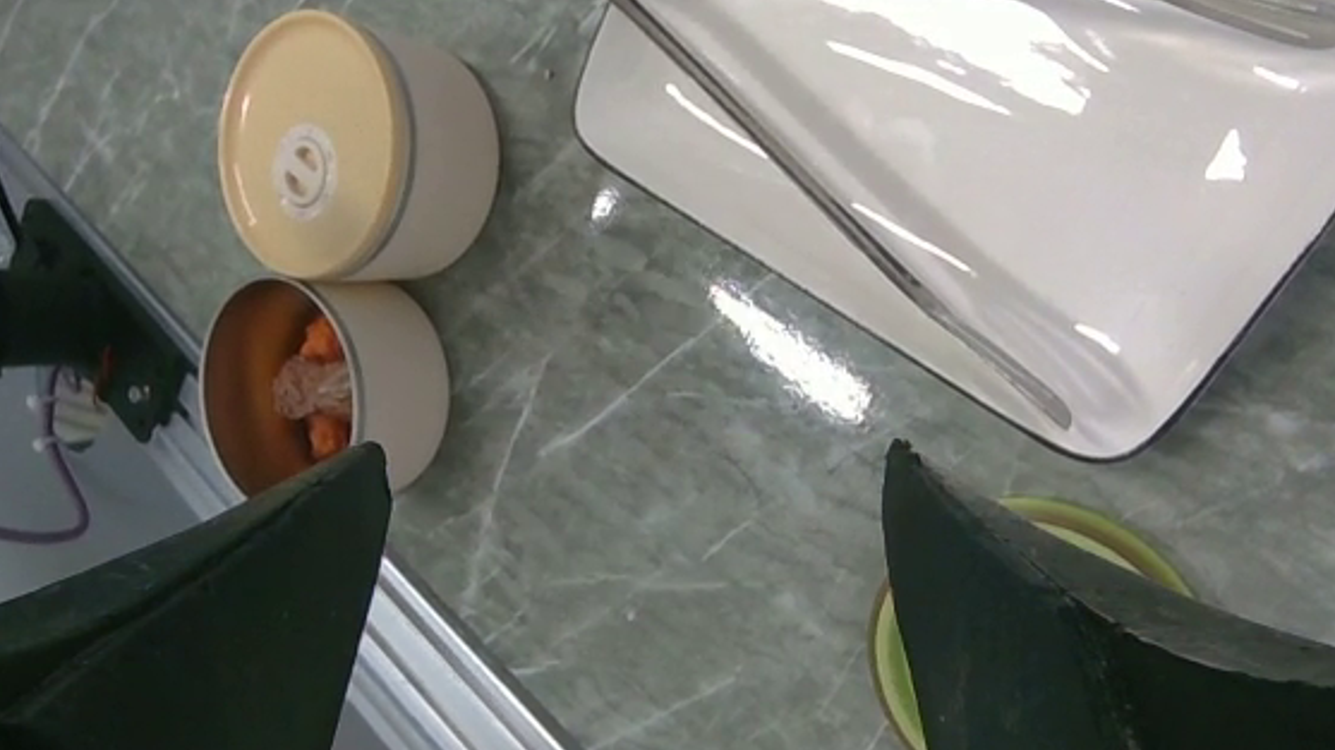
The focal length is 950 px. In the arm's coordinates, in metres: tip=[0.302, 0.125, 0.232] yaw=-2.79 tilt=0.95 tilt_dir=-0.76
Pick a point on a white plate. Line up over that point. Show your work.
White plate: at (1106, 171)
Going straight down, the gripper lands at: (954, 381)
Error right in the image ≈ 0.043 m
Error up in the image ≈ 0.067 m
Image right, in the arm's axes = (cos(yaw), sin(yaw)) = (cos(-2.79), sin(-2.79)) = (-0.939, -0.344)
Image up, in the arm's axes = (-sin(yaw), cos(yaw)) = (0.344, -0.939)
Move = error right * image right + error up * image up = 0.043 * (-0.939, -0.344) + 0.067 * (0.344, -0.939) = (-0.017, -0.078) m
Goal = tip + move = (0.302, 0.125) + (-0.017, -0.078) = (0.285, 0.047) m
Distance to move = sqrt((-0.017)^2 + (-0.078)^2) = 0.080 m
Lined up to begin with (within 0.02 m)? 0.080 >= 0.02, so no
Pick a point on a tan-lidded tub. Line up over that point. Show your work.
Tan-lidded tub: at (360, 154)
Going straight down, the gripper lands at: (954, 381)
Error right in the image ≈ -0.235 m
Error up in the image ≈ 0.086 m
Image right, in the arm's axes = (cos(yaw), sin(yaw)) = (cos(-2.79), sin(-2.79)) = (-0.939, -0.344)
Image up, in the arm's axes = (-sin(yaw), cos(yaw)) = (0.344, -0.939)
Move = error right * image right + error up * image up = -0.235 * (-0.939, -0.344) + 0.086 * (0.344, -0.939) = (0.250, 0.000) m
Goal = tip + move = (0.302, 0.125) + (0.250, 0.000) = (0.552, 0.125) m
Distance to move = sqrt(0.250^2 + 0.000^2) = 0.250 m
Lined up to begin with (within 0.02 m)? 0.250 >= 0.02, so no
